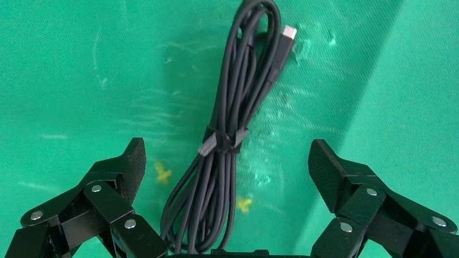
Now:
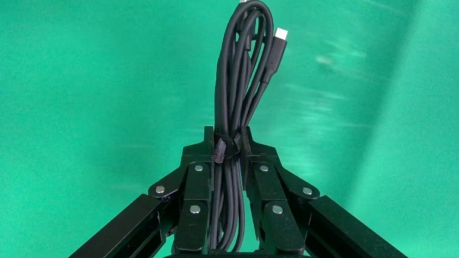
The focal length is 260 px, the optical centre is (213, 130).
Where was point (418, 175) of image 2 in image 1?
hidden
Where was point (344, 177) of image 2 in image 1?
[303, 188]
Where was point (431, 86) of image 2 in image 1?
[409, 89]
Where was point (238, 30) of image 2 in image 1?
moved
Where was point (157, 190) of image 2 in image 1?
on the gripper
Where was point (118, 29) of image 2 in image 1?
out of view
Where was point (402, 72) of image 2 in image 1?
[380, 70]
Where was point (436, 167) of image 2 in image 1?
[403, 182]
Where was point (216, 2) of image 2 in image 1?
out of view
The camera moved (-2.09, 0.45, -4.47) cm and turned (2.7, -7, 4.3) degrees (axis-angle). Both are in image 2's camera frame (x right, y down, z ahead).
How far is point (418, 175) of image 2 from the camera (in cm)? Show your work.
Same point in image 1: hidden, so can't triangulate
Depth ≈ 21.2 cm
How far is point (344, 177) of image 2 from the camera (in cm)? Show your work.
Same point in image 1: (303, 188)
Lens distortion: small
Corrected for the turn = (303, 188) rotated by (-2.7, 7, -4.3) degrees = (347, 196)
Parallax in y = 196 - 177 = 19 px
Pixels from centre = 196 - 130 = 66 px
Depth = (focal length * move down - pixels from centre * move ahead) / parallax = (260 * 0.45 - 66 * (-4.47)) / 19 = (117 - (-295.02)) / 19 = 412.02 / 19 = 21.7 cm
